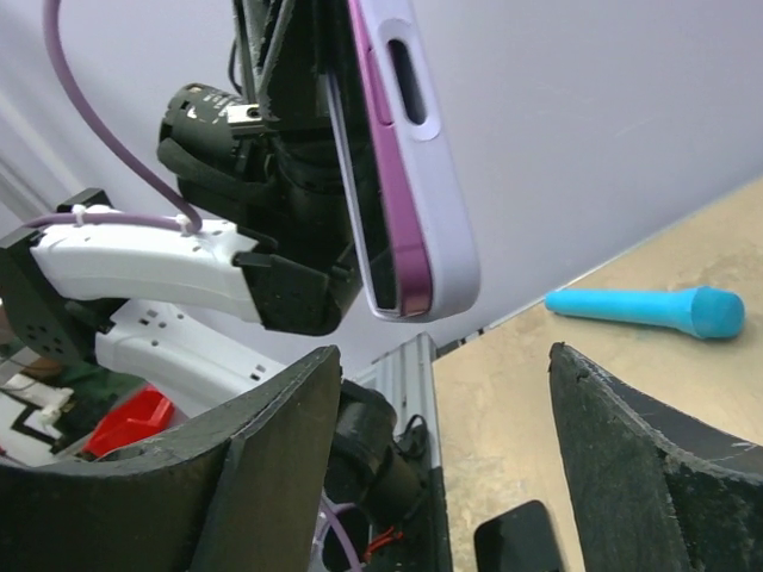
the blue marker seen at (646, 308) approach depth from the jaw tips:
26.3 centimetres
fingertip-to-cased phone seen at (402, 155) distance:
6.9 centimetres
left or right from the jaws to the blue marker seen at (646, 308):
right
